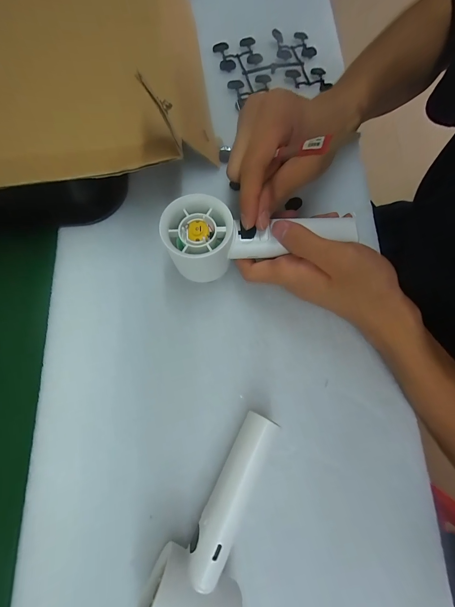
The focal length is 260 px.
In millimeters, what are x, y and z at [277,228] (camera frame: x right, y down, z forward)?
(39, -58, 198)

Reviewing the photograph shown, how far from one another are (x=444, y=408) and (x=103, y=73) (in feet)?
2.031

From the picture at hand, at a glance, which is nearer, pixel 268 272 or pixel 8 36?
pixel 268 272

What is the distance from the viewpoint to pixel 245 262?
0.219 metres

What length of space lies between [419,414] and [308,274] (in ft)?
0.523

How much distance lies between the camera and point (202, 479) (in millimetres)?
203

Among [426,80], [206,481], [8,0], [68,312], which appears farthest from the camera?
[8,0]

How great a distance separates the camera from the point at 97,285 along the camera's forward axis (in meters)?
0.242

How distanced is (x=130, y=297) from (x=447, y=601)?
0.357 metres

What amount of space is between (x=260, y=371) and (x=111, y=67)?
512mm

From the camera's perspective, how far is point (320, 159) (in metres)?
0.200

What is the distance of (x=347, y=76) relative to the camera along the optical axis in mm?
234

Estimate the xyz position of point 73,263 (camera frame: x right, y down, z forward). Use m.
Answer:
(-0.144, -0.037, 0.241)

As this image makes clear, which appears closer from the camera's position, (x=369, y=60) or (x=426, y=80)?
(x=369, y=60)

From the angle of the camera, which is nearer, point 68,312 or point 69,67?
point 68,312

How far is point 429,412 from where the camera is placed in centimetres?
21.2

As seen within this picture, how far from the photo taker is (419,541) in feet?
0.682

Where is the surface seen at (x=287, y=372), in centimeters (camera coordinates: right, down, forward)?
(5.4, 6.2, 23.2)

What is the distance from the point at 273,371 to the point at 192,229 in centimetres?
14.2

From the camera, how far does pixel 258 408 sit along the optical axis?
0.734ft

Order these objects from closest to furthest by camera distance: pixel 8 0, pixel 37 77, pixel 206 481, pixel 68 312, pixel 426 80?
1. pixel 206 481
2. pixel 68 312
3. pixel 426 80
4. pixel 8 0
5. pixel 37 77

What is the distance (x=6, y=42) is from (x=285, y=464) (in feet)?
1.972

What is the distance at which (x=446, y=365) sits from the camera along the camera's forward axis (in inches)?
7.67
